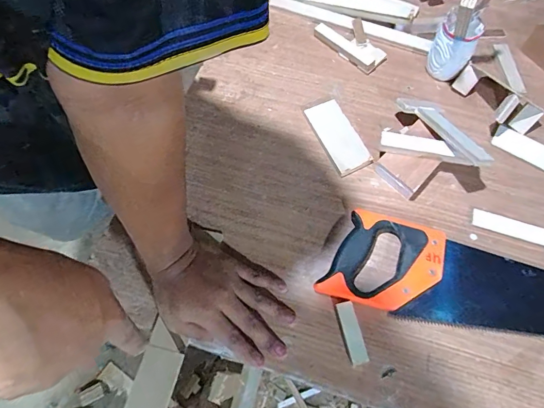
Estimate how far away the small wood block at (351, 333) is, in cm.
44.0
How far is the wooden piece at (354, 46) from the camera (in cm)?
67.8
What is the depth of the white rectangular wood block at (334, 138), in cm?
58.2
